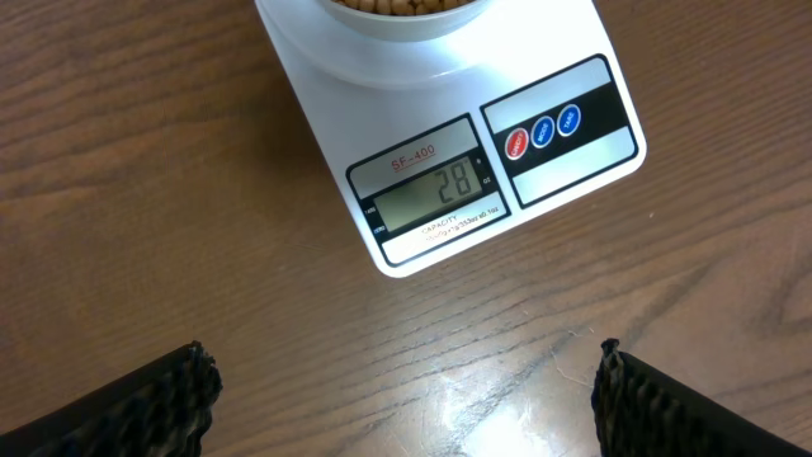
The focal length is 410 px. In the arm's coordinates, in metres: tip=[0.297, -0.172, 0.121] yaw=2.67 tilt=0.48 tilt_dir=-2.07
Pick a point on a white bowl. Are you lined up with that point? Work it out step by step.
White bowl: pixel (429, 26)
Where the gripper would land: (403, 295)
Gap right in the picture ~ 0.009 m
Gap up in the picture ~ 0.109 m
Picture right, in the arm's axes = (cos(yaw), sin(yaw)) = (cos(2.67), sin(2.67)) = (-0.891, 0.454)
Picture up, in the arm's axes = (-sin(yaw), cos(yaw)) = (-0.454, -0.891)
Move = gap right * picture right + gap up * picture up = 0.009 * (-0.891, 0.454) + 0.109 * (-0.454, -0.891) = (-0.058, -0.093) m
New position = tip + move = (0.297, -0.172) + (-0.058, -0.093) = (0.239, -0.265) m
Length of the move = sqrt((-0.058)**2 + (-0.093)**2) = 0.110 m
Lined up (within 0.02 m)? 0.110 >= 0.02, so no
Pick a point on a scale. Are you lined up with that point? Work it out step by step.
Scale: pixel (475, 125)
Where the gripper would land: (403, 295)
Gap right in the picture ~ 0.034 m
Gap up in the picture ~ 0.087 m
Picture right, in the arm's axes = (cos(yaw), sin(yaw)) = (cos(2.67), sin(2.67)) = (-0.891, 0.454)
Picture up, in the arm's axes = (-sin(yaw), cos(yaw)) = (-0.454, -0.891)
Move = gap right * picture right + gap up * picture up = 0.034 * (-0.891, 0.454) + 0.087 * (-0.454, -0.891) = (-0.070, -0.062) m
New position = tip + move = (0.297, -0.172) + (-0.070, -0.062) = (0.227, -0.234) m
Length of the move = sqrt((-0.070)**2 + (-0.062)**2) = 0.094 m
Lined up (within 0.02 m)? 0.094 >= 0.02, so no
